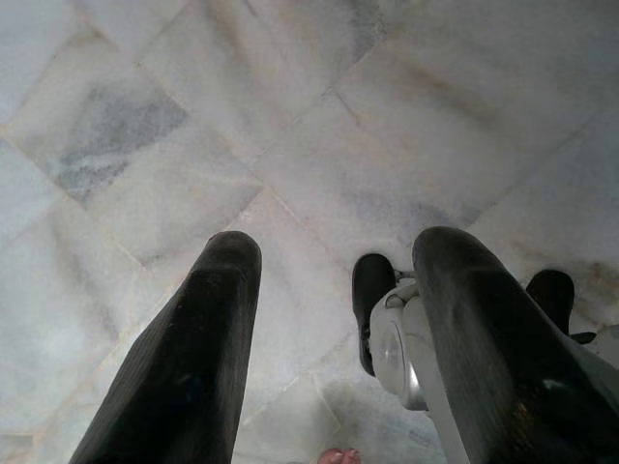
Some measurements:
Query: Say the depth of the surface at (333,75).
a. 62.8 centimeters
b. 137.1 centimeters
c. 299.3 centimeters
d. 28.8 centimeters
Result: a. 62.8 centimeters
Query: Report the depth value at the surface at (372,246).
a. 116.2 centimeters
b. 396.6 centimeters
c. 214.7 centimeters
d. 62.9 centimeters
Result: d. 62.9 centimeters
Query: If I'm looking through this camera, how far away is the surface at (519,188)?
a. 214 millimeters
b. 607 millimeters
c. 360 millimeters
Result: b. 607 millimeters
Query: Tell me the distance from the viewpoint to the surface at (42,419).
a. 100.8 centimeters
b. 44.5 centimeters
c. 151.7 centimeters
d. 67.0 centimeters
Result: d. 67.0 centimeters
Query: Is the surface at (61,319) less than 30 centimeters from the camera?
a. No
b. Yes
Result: a. No
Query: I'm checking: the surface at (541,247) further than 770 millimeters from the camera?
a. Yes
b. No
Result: b. No
